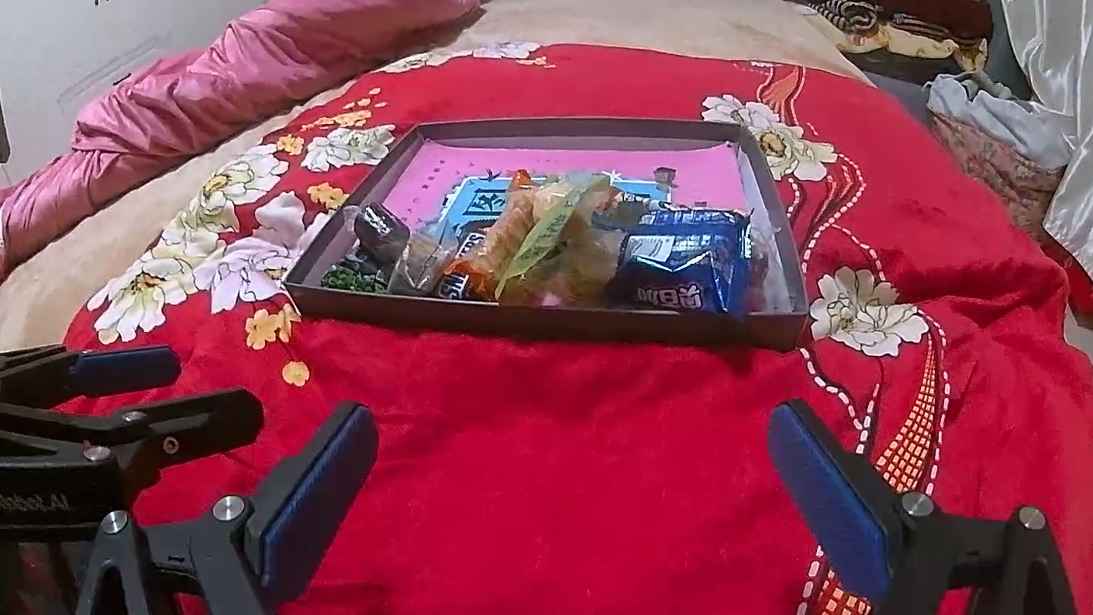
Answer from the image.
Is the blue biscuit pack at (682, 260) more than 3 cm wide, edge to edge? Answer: Yes.
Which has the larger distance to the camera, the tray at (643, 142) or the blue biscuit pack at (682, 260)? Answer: The tray is more distant.
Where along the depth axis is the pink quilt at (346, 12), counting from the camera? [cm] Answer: Roughly 69.0 cm from the viewpoint.
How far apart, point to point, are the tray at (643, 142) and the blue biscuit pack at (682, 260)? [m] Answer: Around 0.214 m, point to point.
